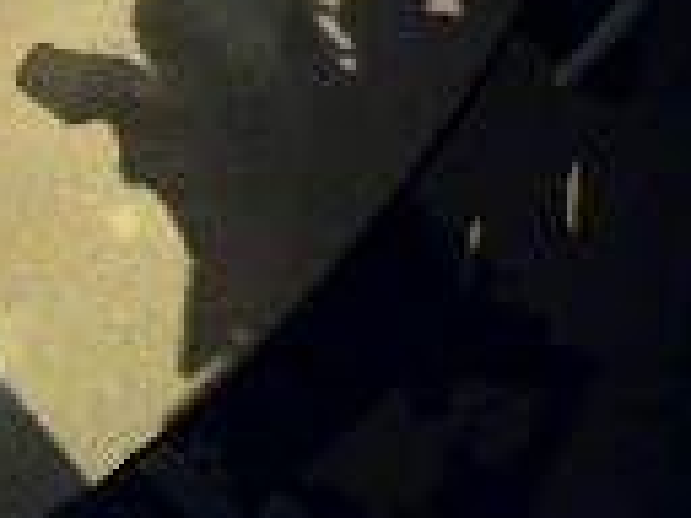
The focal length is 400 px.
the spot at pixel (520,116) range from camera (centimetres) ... 87.7
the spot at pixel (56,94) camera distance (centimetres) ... 7.0
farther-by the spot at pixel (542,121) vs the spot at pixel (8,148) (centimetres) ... 81.2
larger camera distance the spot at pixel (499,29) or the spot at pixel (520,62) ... spot at pixel (520,62)
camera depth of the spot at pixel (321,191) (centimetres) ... 7.1
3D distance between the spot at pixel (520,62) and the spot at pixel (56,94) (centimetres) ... 101.2
